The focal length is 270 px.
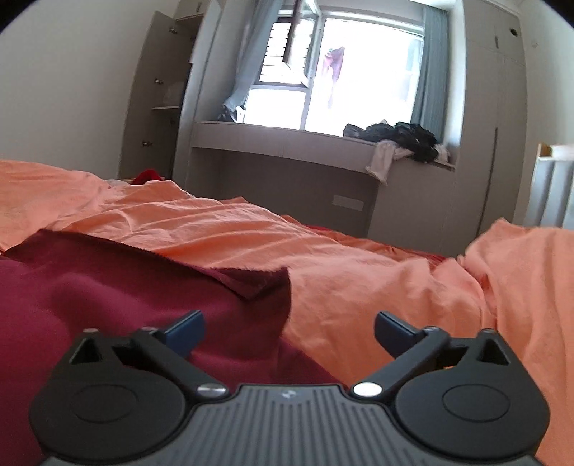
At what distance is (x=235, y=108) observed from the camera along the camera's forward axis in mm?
1927

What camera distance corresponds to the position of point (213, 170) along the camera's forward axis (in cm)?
222.3

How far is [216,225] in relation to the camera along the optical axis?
0.51 meters

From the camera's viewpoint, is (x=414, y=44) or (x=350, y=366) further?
(x=414, y=44)

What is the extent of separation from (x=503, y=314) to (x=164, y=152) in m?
2.63

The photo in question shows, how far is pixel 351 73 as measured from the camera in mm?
2081

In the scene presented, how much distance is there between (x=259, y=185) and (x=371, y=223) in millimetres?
1122

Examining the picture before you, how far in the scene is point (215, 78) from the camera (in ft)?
5.88

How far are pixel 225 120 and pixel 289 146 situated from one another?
0.68 meters

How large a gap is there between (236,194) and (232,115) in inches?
29.78

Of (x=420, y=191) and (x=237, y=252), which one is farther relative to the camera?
(x=420, y=191)

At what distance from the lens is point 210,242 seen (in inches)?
17.14

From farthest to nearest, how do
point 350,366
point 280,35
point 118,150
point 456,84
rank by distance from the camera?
point 280,35, point 118,150, point 456,84, point 350,366

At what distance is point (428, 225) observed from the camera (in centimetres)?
157.9

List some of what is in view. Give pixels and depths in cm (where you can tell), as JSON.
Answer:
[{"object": "orange cover", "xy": [377, 286], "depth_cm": 29.1}, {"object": "window bench", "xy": [287, 143]}]

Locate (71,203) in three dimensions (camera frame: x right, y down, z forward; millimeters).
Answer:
(-653, -140, 583)

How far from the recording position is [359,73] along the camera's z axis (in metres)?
2.06

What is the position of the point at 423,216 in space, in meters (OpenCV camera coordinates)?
(0.869, -0.222, 1.573)
